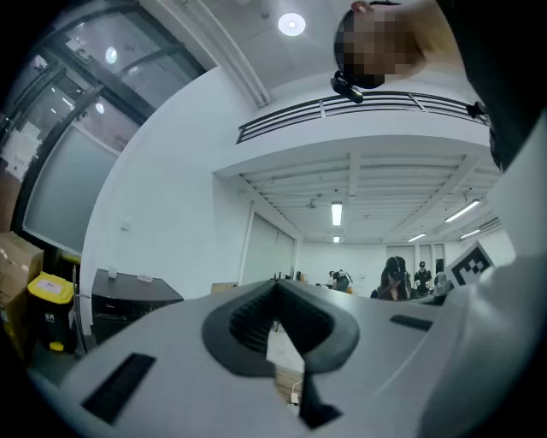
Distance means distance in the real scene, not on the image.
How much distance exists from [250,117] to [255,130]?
3.691ft

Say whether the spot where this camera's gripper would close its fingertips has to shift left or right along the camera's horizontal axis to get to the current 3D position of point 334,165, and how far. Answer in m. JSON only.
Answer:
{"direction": "right", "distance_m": 0.849}

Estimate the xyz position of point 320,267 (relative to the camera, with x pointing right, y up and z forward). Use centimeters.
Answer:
(210.4, -223.9, 545.7)

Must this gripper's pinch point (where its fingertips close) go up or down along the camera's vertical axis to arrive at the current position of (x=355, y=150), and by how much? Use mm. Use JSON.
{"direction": "up", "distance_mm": 739}

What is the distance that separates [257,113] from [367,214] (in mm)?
3628

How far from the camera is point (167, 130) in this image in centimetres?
111.0

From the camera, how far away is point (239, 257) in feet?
7.706

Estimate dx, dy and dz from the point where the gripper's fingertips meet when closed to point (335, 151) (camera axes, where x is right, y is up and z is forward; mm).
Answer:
(631, 739, 1065)

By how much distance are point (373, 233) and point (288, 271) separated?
366.4cm

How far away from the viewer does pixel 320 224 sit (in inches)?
161.96

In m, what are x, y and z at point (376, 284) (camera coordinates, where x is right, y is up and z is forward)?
(4.398, -2.847, 4.298)

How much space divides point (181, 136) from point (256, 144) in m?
1.007

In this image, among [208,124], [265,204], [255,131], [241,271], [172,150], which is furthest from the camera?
[265,204]

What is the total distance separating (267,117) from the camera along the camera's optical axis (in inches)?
78.43

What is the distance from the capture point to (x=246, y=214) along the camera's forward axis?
256.4 cm

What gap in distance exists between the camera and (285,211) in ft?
11.693

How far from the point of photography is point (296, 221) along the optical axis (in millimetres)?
4280

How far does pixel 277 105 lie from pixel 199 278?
3.556 m

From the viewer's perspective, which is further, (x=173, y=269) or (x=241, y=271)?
(x=241, y=271)

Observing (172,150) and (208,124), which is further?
(208,124)

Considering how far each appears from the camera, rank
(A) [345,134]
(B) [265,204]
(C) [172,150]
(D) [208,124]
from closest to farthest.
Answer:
1. (A) [345,134]
2. (C) [172,150]
3. (D) [208,124]
4. (B) [265,204]

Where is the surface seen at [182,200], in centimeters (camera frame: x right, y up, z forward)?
(-112.8, 21.6, 139.8)

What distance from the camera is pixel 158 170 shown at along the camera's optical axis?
110.5 centimetres

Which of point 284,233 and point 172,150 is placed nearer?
point 172,150

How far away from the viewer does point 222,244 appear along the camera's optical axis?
198.8 centimetres

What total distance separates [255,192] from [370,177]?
2.138 meters

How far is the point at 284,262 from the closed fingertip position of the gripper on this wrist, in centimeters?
480.8
